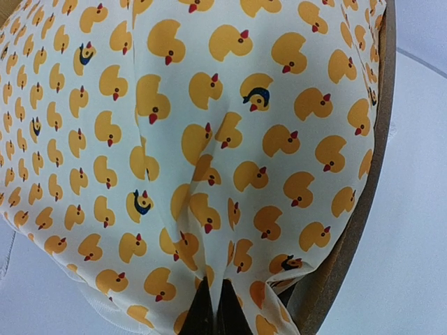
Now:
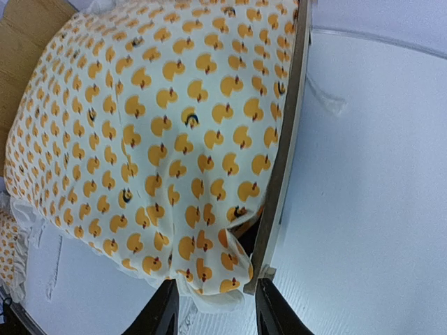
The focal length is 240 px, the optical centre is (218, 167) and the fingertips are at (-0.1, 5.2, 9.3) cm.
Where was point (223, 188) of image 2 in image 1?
[279, 223]
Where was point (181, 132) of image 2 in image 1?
[232, 110]
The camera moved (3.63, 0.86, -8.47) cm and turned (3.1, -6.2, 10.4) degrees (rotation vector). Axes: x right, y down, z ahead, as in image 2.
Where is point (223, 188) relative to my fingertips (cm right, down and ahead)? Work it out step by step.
Match in image 1: (279, 223)
Lens distortion: small
With the camera's turn undone = (279, 223) rotated by (-3.1, 6.2, -10.4) degrees = (319, 224)
Parallax in x = 319 - 223 = 96 px
Pixels from centre = 319 - 218 = 101 px
Depth = (focal length · move right - pixels from centre · move ahead) / parallax = (240 · 3.63 - 101 · (-8.47)) / 96 = (871.2 - (-855.47)) / 96 = 1726.67 / 96 = 18.0 cm
Right of the camera = (x - centre x) · depth / focal length = (223 - 218) · 18.0 / 240 = 0.4 cm
Down from the camera = (y - centre y) · depth / focal length = (188 - 167) · 18.0 / 240 = 1.6 cm
From the fingertips = (right, down, depth) - fingertips = (0.4, 1.6, 18.0) - (-0.1, 5.2, 9.3) = (0.5, -3.6, 8.7) cm
Would the fingertips close on that exact spot? no
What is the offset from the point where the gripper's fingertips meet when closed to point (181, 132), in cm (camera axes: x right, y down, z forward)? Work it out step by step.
Match in image 1: (232, 110)
Lens distortion: small
With the camera's turn undone = (232, 110) rotated by (-3.1, 6.2, -10.4) degrees = (248, 119)
Parallax in x = 248 - 181 = 67 px
Pixels from centre = 248 - 218 = 30 px
Depth = (focal length · move right - pixels from centre · move ahead) / parallax = (240 · 3.63 - 30 · (-8.47)) / 67 = (871.2 - (-254.1)) / 67 = 1125.3 / 67 = 16.8 cm
Right of the camera = (x - centre x) · depth / focal length = (181 - 218) · 16.8 / 240 = -2.6 cm
Down from the camera = (y - centre y) · depth / focal length = (132 - 167) · 16.8 / 240 = -2.5 cm
From the fingertips = (right, down, depth) - fingertips = (-2.6, -2.5, 16.8) - (-0.1, 5.2, 9.3) = (-2.5, -7.7, 7.5) cm
Would the fingertips close on that exact spot? no
